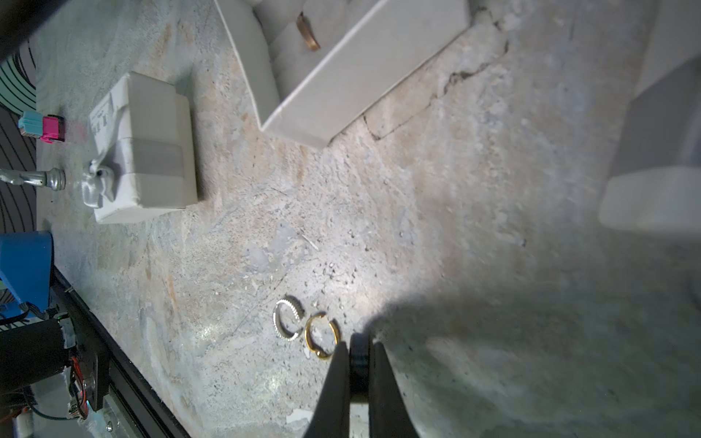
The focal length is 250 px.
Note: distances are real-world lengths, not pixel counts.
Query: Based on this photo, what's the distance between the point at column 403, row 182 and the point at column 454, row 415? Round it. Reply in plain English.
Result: The direct distance between the point at column 403, row 182 and the point at column 454, row 415 works out to 0.08 metres.
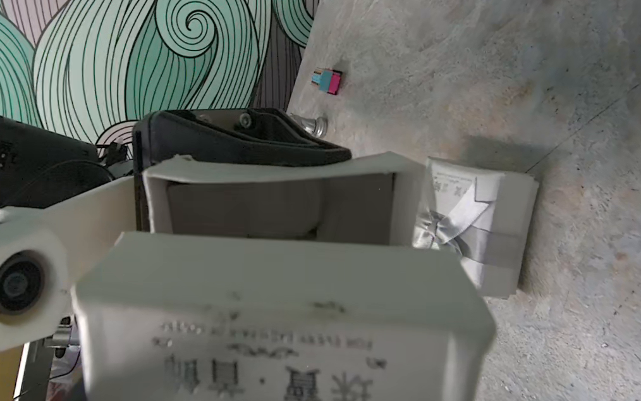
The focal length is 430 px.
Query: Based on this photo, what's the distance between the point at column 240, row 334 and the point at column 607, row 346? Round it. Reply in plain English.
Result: The direct distance between the point at column 240, row 334 and the point at column 607, row 346 works out to 0.25 metres.
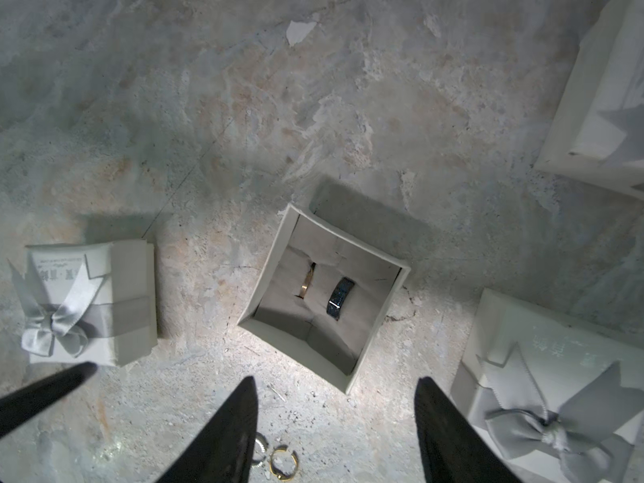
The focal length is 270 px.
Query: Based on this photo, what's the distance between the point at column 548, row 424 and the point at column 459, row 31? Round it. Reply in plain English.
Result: The direct distance between the point at column 548, row 424 and the point at column 459, row 31 works out to 0.21 metres.
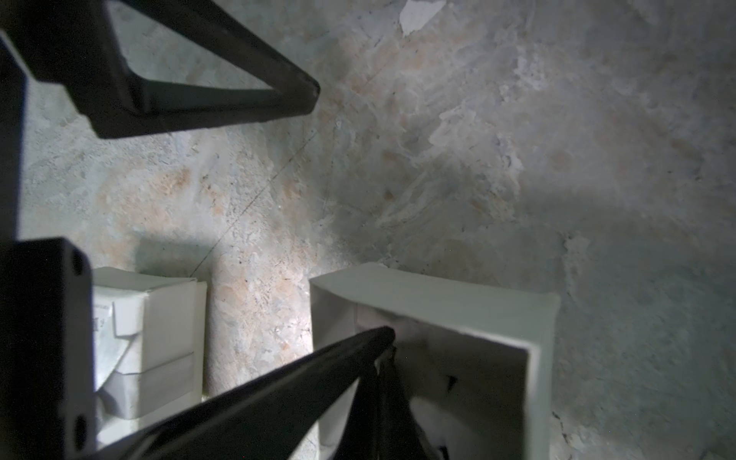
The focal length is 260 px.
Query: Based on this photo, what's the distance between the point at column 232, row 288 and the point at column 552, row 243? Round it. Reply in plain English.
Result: The direct distance between the point at column 232, row 288 and the point at column 552, row 243 works out to 0.16 metres.
